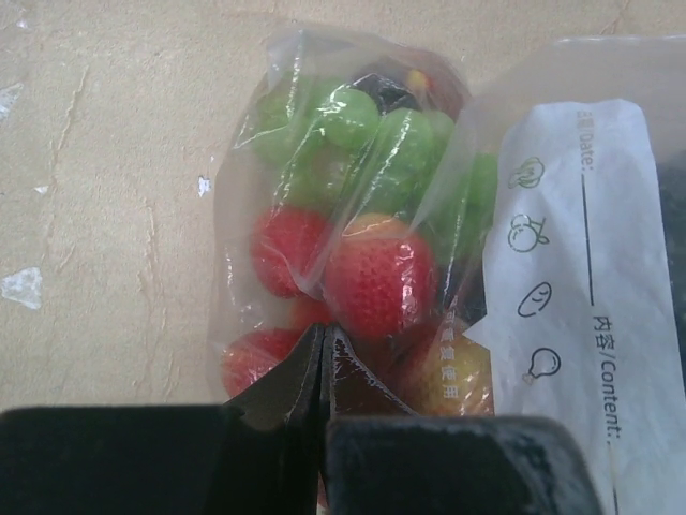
The spot at (124,467) is how far from the camera? About 3.0 cm
The spot at (150,236) is how far from the camera? About 18.2 cm
The spot at (412,17) is how far from the camera? About 19.7 cm
The spot at (444,19) is how far from the camera? About 20.0 cm
The spot at (227,91) is how far from the camera? About 18.2 cm
The spot at (623,317) is how far from the camera? About 10.8 cm
